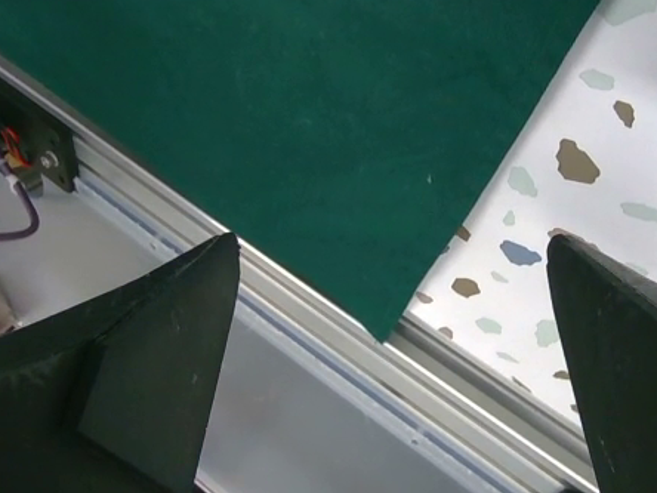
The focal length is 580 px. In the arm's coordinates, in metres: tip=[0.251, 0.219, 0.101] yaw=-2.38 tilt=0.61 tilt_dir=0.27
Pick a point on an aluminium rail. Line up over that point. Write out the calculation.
Aluminium rail: pixel (358, 347)
Spot straight below the gripper: (522, 106)
Error right in the picture ≈ -0.088 m
Error up in the picture ≈ -0.201 m
Picture right, in the arm's axes = (cos(yaw), sin(yaw)) = (cos(-2.38), sin(-2.38)) = (-0.724, -0.690)
Picture up, in the arm's axes = (-sin(yaw), cos(yaw)) = (0.690, -0.724)
Move = error right * picture right + error up * picture up = -0.088 * (-0.724, -0.690) + (-0.201) * (0.690, -0.724) = (-0.075, 0.206) m
Target = tip + move = (0.251, 0.219) + (-0.075, 0.206) = (0.176, 0.425) m
Distance to move = sqrt((-0.075)^2 + 0.206^2) = 0.219 m
Lined up to begin with (within 0.02 m)? 0.219 >= 0.02, so no
